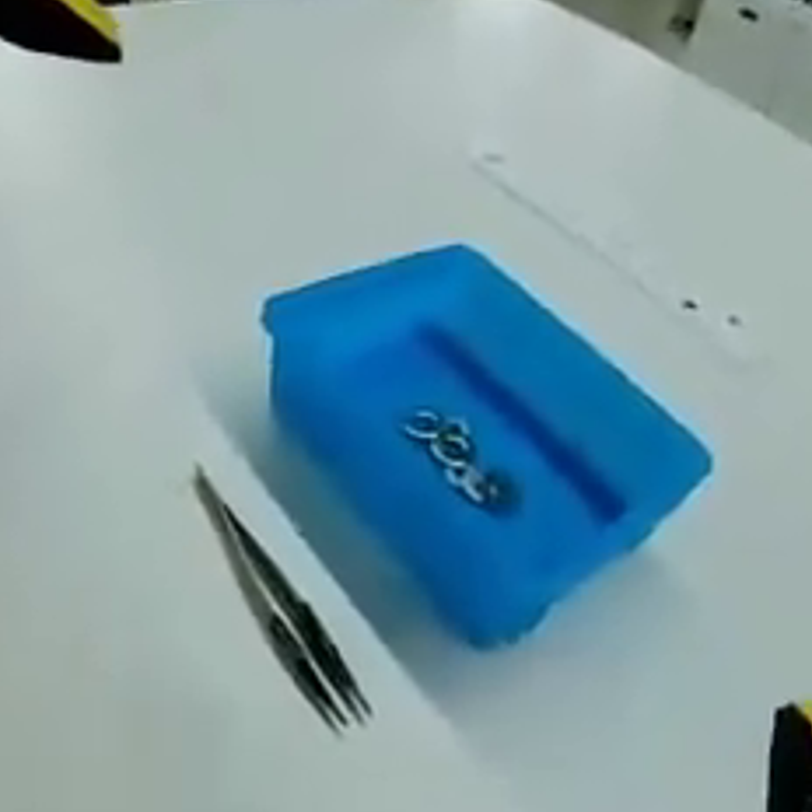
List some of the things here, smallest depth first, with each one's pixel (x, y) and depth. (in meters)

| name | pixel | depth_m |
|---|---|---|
| metal tweezers | [302, 645] | 0.253 |
| blue plastic bin | [593, 460] | 0.329 |

